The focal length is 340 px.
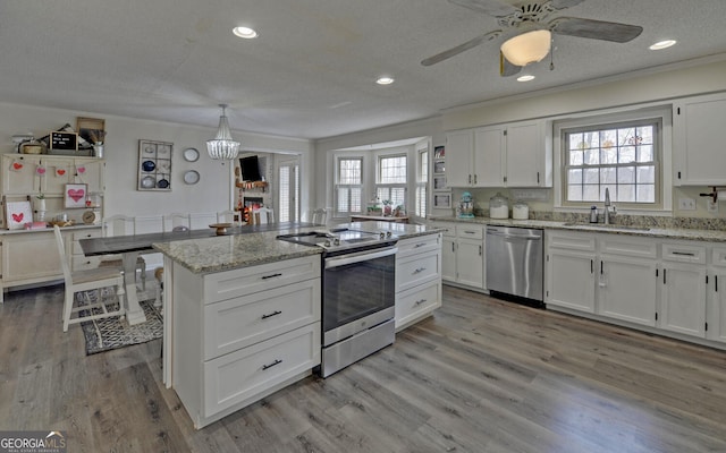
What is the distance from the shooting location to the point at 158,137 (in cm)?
535

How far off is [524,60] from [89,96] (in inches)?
181

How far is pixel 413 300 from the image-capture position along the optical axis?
3.15 m

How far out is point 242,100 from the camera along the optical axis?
4.14m

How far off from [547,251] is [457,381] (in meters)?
2.03

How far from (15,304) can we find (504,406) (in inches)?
199

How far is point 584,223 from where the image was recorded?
149 inches

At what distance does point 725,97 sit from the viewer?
114 inches

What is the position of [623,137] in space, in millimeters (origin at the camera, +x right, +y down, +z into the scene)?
(2822, -965, 3723)

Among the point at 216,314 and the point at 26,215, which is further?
the point at 26,215

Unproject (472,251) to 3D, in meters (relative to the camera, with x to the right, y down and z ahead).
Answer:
(1.37, 0.32, 4.29)

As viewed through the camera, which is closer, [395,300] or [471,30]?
[471,30]

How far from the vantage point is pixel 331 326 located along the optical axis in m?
2.35

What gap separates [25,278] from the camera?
13.3 feet

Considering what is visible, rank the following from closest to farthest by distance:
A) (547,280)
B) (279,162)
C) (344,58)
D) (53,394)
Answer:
(53,394) → (344,58) → (547,280) → (279,162)

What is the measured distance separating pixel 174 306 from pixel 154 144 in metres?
4.18

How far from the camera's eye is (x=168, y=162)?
5496mm

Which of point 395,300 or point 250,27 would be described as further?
point 395,300

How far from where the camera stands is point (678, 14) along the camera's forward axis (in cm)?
223

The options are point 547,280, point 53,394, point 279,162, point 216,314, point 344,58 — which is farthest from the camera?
point 279,162

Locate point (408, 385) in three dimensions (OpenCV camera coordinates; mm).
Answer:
(302, 1046, 2254)

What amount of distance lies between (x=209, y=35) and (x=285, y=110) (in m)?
2.18

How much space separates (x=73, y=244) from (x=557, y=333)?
5578 mm
